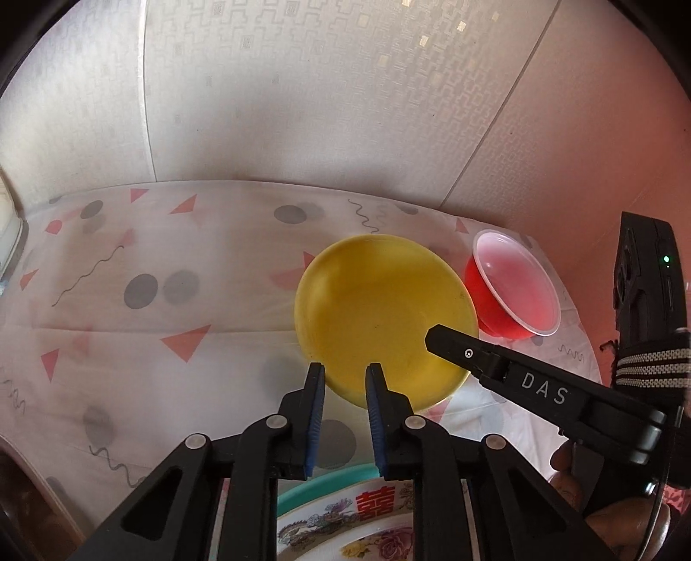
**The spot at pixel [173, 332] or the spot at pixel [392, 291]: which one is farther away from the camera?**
spot at pixel [392, 291]

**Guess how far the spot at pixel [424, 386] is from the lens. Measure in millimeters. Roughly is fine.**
152

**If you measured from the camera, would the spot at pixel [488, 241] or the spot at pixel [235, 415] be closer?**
spot at pixel [235, 415]

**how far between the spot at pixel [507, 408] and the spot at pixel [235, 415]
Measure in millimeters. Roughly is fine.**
213

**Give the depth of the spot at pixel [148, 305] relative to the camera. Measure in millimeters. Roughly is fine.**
153

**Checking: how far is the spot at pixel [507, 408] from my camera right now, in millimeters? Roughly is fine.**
185

